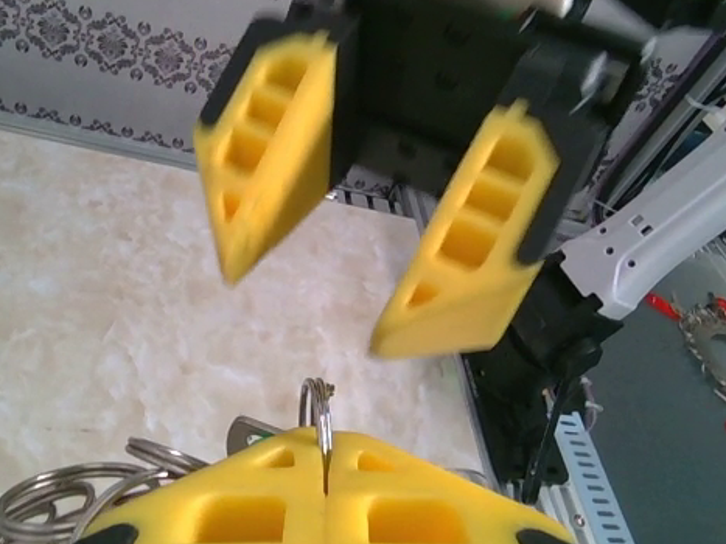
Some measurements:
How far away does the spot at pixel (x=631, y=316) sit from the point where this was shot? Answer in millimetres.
772
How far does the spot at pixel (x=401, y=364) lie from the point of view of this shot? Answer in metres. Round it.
0.58
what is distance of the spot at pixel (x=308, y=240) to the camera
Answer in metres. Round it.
0.64
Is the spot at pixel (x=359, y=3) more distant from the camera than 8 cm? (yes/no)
Yes
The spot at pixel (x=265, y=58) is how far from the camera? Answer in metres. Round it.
0.16
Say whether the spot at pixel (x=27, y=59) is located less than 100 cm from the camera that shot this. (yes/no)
Yes
